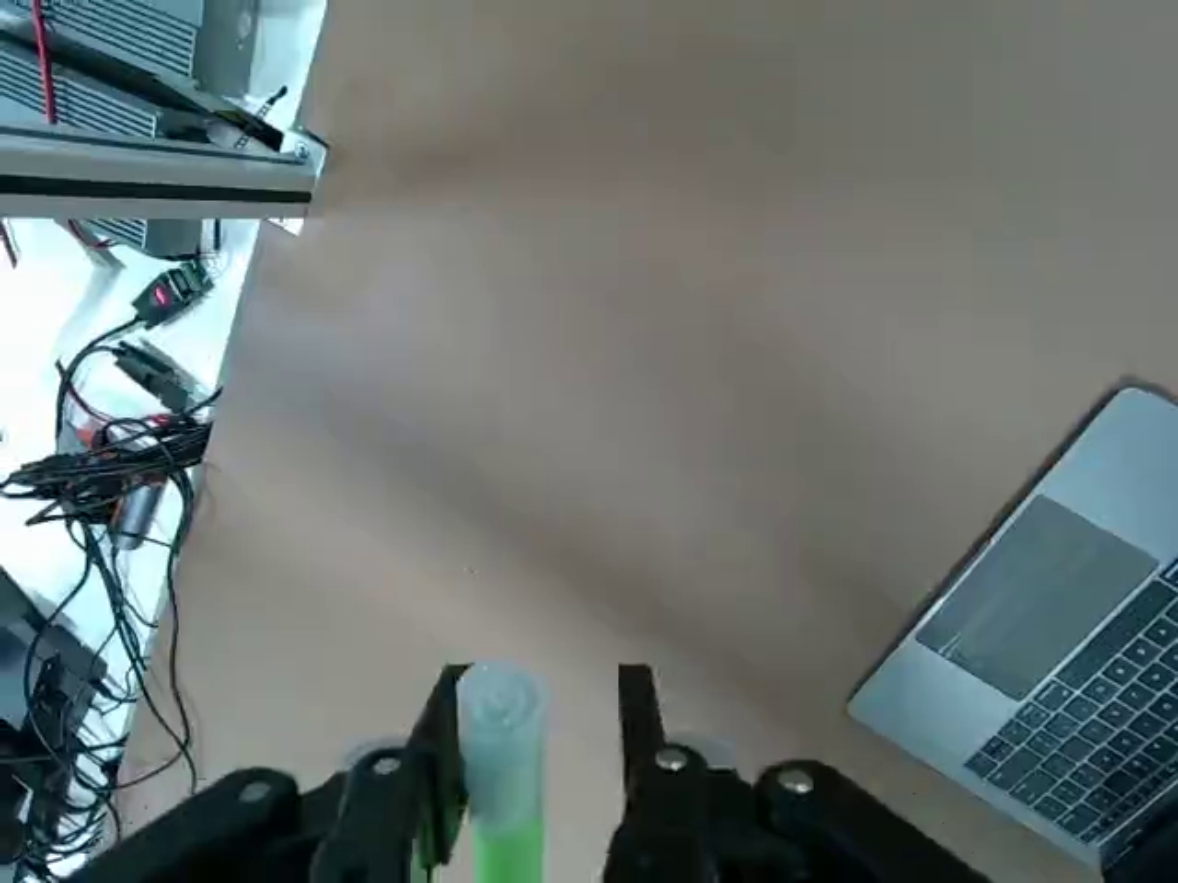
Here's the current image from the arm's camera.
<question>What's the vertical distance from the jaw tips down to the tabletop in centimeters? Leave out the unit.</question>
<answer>38.7</answer>
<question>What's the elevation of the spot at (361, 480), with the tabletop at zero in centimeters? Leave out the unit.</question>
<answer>0.0</answer>
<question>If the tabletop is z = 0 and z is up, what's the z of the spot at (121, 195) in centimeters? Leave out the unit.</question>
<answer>18.0</answer>
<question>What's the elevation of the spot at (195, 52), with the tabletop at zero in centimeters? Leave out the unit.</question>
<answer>5.3</answer>
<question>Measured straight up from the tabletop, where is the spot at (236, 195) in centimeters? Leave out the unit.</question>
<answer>8.9</answer>
